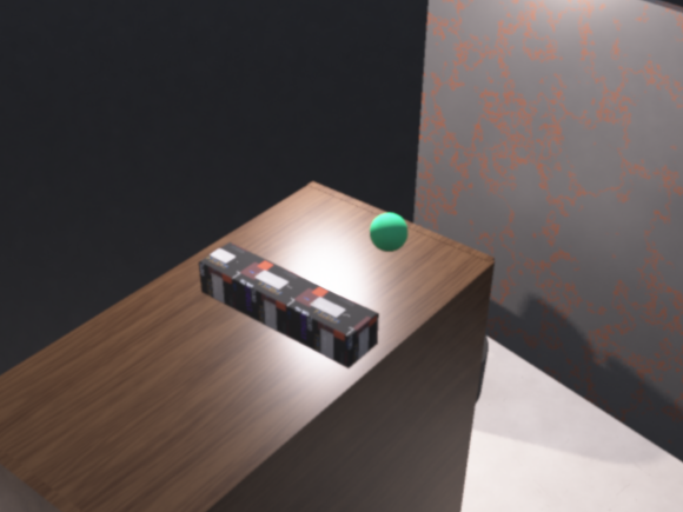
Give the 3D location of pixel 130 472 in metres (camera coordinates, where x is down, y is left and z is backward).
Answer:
(0.169, 0.165, -0.717)

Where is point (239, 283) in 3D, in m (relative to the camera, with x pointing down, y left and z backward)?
(0.025, 0.094, -0.860)

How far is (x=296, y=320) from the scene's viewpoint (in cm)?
83.3

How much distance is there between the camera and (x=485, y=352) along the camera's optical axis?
152.2 centimetres

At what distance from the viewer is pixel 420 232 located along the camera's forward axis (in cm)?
99.8

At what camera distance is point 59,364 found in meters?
0.820

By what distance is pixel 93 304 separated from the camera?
2767 millimetres

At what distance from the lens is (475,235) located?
1925 mm

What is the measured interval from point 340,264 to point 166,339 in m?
0.201

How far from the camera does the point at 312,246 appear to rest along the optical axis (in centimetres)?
97.5

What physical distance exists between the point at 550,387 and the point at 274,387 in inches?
34.72

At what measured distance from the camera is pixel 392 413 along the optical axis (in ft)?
2.934

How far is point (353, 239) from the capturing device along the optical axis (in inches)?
38.85

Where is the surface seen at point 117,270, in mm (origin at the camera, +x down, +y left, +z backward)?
(44, 703, -2910)
